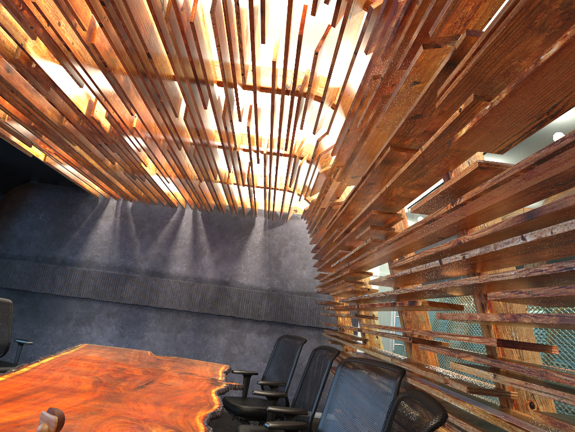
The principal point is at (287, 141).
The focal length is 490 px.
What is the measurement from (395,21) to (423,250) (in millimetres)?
4311

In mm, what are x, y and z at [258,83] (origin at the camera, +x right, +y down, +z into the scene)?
(-215, -426, 3593)

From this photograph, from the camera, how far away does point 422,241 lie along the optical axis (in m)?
2.61

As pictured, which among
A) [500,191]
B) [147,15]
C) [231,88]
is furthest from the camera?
[231,88]

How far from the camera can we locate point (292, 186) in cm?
703

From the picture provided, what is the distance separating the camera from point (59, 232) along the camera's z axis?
8.29 m

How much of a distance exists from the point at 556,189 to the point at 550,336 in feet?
6.99

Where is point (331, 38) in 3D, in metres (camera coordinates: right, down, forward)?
(0.36, -0.84, 3.98)

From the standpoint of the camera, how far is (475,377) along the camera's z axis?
412 cm

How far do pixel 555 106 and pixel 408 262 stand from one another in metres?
1.27

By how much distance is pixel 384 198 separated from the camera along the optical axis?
2.93m

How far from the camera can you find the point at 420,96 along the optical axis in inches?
81.3

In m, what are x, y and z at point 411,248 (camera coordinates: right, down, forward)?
(0.73, 0.63, 2.91)

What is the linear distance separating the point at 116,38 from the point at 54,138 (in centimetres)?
265

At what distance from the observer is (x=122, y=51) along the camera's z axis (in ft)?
10.8

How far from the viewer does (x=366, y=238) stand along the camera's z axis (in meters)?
3.63

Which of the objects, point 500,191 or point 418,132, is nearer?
point 500,191

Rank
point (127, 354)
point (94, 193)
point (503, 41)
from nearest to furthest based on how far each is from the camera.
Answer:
point (503, 41)
point (127, 354)
point (94, 193)

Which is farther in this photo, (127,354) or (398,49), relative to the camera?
(127,354)

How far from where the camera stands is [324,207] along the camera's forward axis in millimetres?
5758

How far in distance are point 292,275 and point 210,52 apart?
18.4ft

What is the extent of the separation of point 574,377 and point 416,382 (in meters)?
1.52

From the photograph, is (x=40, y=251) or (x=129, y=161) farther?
(x=40, y=251)
